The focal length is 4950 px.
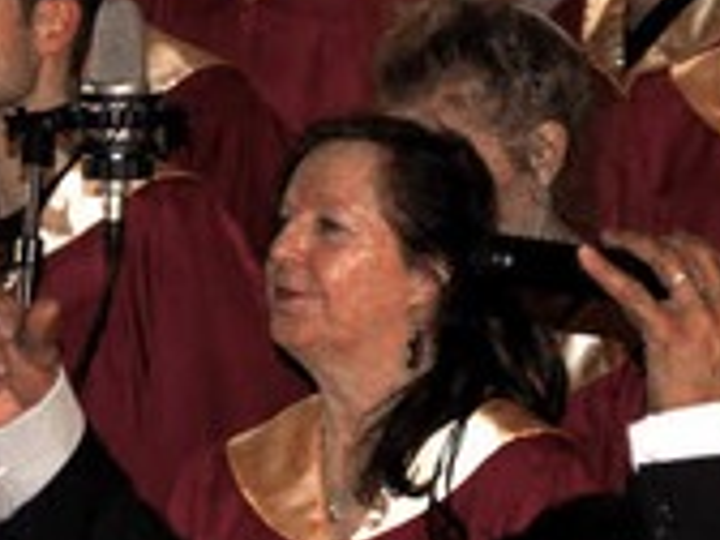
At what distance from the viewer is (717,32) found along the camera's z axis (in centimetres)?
761

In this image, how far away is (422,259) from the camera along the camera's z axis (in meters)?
5.81

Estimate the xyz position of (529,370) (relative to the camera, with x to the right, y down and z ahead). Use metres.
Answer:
(0.21, 0.12, 6.03)

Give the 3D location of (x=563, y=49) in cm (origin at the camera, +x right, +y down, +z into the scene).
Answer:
(27, -30, 667)

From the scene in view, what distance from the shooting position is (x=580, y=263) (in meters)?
4.04

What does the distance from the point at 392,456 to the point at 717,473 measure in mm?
1898

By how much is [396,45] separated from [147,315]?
1.65 feet

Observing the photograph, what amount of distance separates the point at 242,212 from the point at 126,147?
2.38 metres

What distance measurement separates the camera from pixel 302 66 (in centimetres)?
802

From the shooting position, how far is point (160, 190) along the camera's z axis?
22.3 ft

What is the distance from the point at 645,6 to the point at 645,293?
155 inches

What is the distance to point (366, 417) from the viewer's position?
19.4ft

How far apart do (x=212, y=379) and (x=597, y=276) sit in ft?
9.31

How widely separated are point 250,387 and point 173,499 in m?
0.65

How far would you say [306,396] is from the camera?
6.63 m

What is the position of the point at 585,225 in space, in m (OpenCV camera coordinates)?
(0.30, -0.06, 6.62)

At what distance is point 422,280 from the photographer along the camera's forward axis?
581 cm

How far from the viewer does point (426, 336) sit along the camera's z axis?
5.84m
